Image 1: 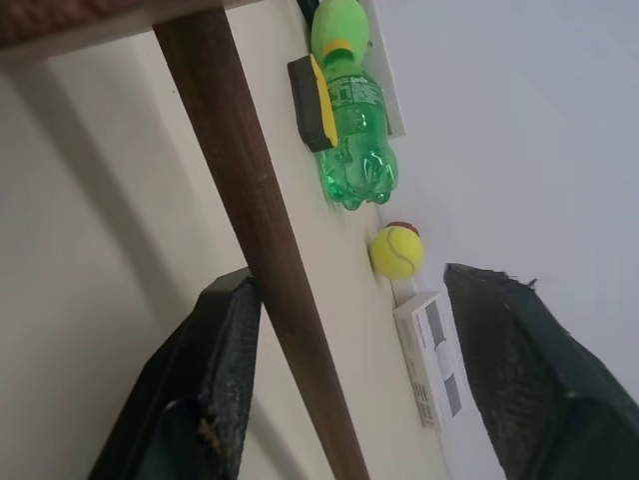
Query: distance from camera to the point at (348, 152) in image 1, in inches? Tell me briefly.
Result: 12.7 inches from the camera.
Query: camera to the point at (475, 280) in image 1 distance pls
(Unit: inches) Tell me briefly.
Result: Around 3.4 inches.
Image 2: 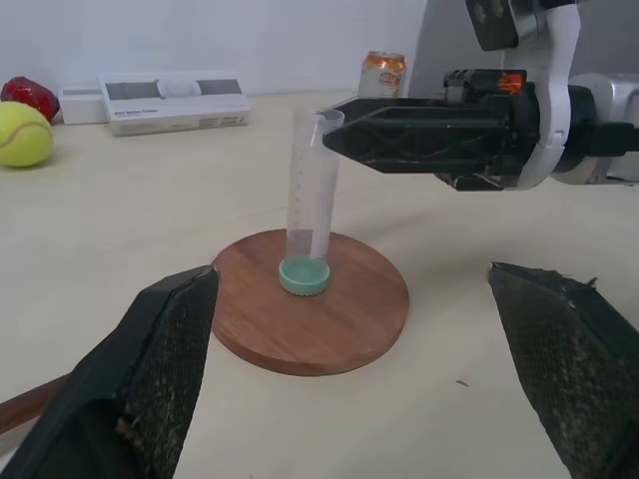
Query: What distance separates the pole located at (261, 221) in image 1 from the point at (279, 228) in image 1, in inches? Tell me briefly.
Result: roughly 0.2 inches
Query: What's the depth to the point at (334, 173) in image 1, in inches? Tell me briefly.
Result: Roughly 12.9 inches.
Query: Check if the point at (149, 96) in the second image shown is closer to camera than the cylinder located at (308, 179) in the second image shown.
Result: No.
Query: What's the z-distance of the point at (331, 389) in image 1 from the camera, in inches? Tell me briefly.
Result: 4.5 inches, roughly.
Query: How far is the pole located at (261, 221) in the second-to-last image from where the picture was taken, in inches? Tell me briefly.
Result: About 3.2 inches from the camera.
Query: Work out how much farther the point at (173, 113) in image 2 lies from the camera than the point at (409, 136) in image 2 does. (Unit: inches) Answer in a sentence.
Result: It's 13.5 inches farther away.
